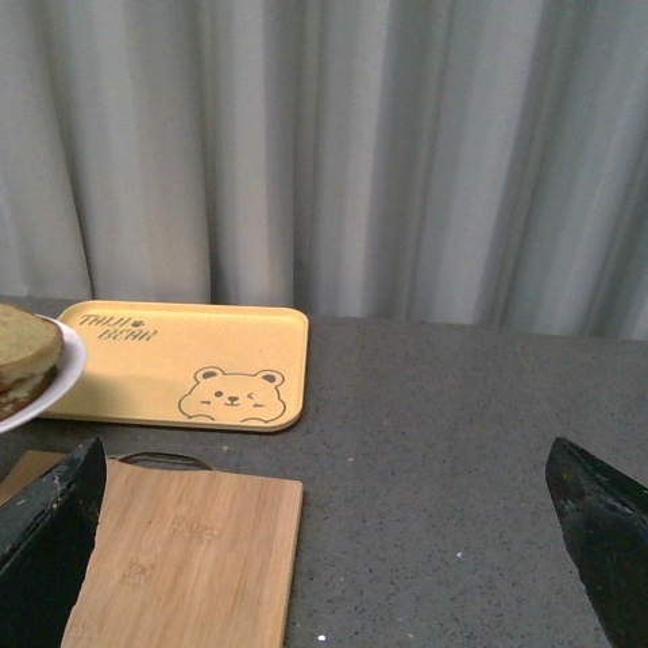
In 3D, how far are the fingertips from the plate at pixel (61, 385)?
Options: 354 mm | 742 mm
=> 354 mm
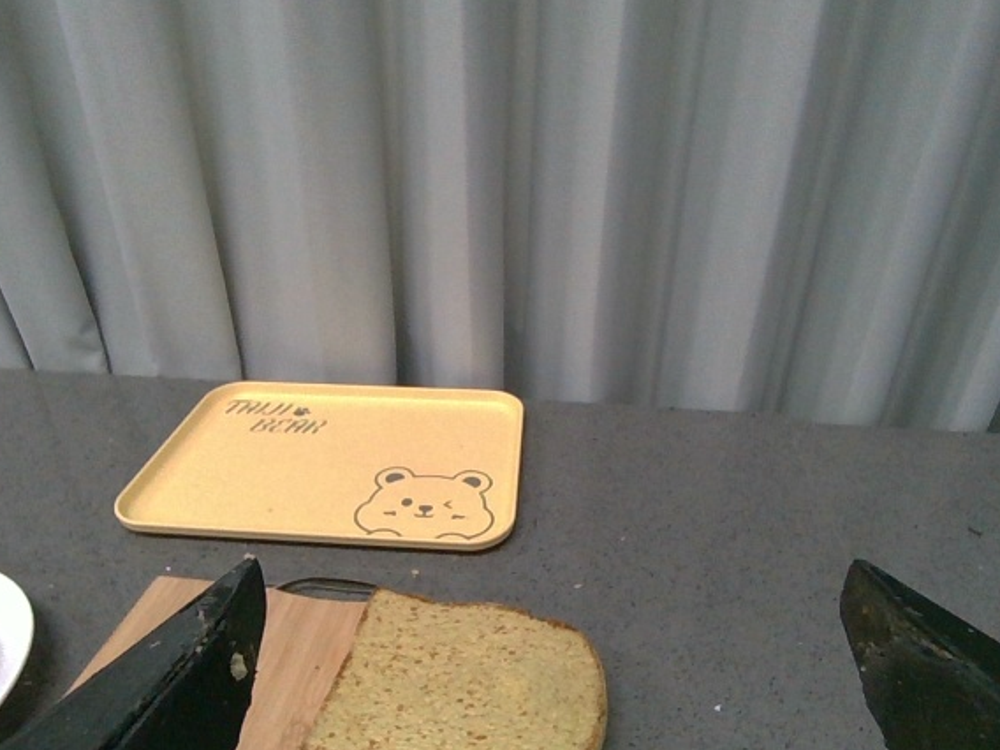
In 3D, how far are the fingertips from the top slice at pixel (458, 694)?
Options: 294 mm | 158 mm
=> 294 mm
